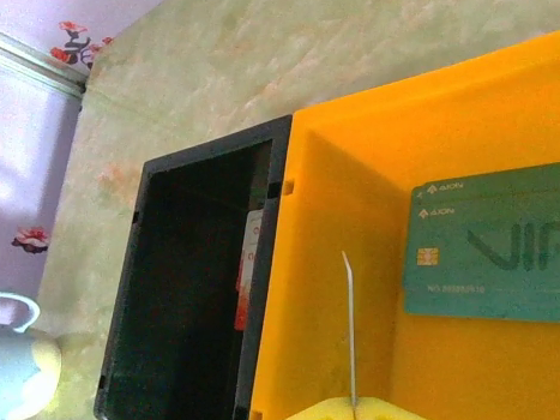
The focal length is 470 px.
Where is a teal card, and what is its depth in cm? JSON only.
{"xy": [492, 251], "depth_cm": 20.1}
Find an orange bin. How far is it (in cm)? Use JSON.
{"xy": [542, 391], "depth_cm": 18.0}
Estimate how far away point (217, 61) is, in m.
0.406
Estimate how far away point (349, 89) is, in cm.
29.4
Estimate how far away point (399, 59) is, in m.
0.274
